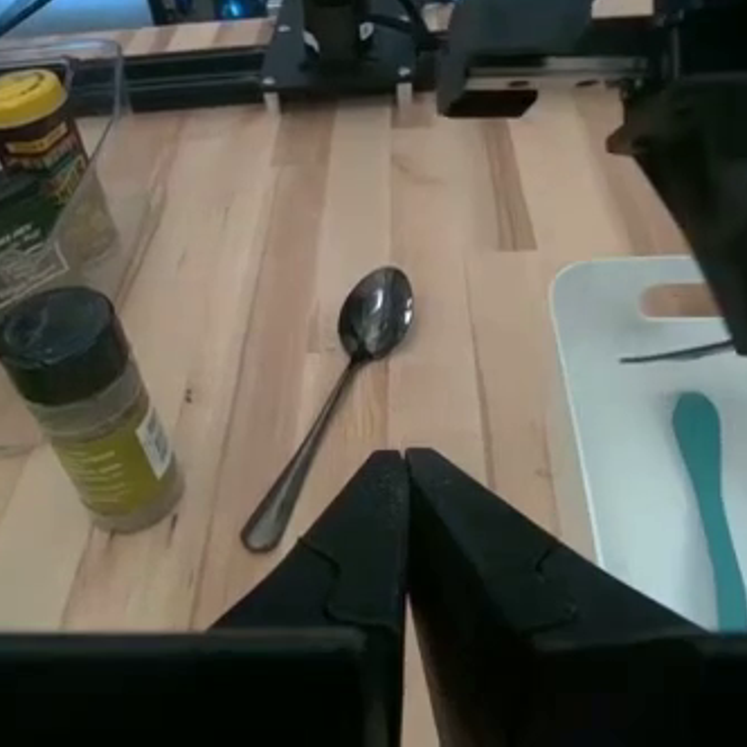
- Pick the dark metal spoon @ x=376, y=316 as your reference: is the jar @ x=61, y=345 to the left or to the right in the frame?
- left
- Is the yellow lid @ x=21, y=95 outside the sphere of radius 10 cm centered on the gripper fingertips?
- yes
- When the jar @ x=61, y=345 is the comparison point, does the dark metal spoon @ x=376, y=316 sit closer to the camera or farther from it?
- farther
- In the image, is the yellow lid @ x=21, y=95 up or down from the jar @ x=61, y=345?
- up
